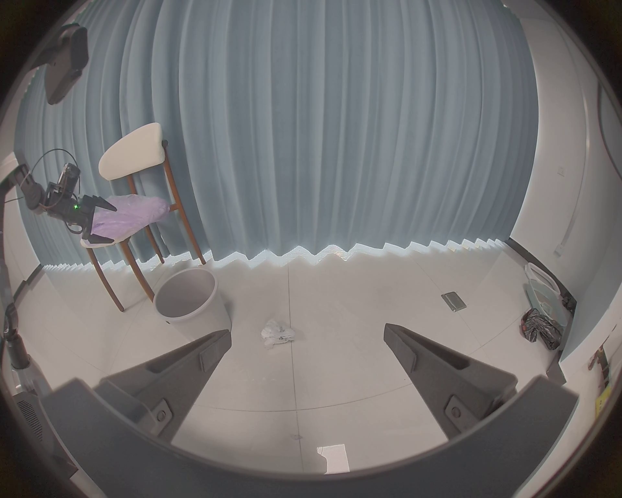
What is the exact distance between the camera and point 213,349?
7.7 centimetres

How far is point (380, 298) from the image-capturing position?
0.72 metres

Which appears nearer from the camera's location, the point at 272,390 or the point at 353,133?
the point at 272,390

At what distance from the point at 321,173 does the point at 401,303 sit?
0.69 meters

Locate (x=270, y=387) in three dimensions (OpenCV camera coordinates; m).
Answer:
(-0.128, 0.426, 0.425)

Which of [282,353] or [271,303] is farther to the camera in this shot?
[271,303]

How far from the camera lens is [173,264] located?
2.928 feet

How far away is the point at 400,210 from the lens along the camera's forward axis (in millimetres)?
876

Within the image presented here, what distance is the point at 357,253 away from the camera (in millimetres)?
1006

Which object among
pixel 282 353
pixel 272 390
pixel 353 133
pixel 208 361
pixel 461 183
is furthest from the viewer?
pixel 461 183

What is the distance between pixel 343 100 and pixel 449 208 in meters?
0.90

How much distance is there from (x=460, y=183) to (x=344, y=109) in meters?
0.83

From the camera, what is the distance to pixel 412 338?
2.74 inches

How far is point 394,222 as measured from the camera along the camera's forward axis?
91.9 centimetres

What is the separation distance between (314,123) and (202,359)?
0.79m

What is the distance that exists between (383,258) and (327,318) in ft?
1.76

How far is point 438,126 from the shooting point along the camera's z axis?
1.991 feet

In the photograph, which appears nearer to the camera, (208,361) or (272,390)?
(208,361)

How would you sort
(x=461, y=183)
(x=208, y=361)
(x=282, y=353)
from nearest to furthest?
(x=208, y=361)
(x=282, y=353)
(x=461, y=183)

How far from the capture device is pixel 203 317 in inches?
16.39

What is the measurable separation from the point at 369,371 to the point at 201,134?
3.773ft

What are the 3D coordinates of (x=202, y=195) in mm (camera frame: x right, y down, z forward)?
(-529, -264, 707)

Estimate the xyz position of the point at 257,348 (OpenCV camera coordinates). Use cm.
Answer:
(-19.5, 35.0, 53.4)
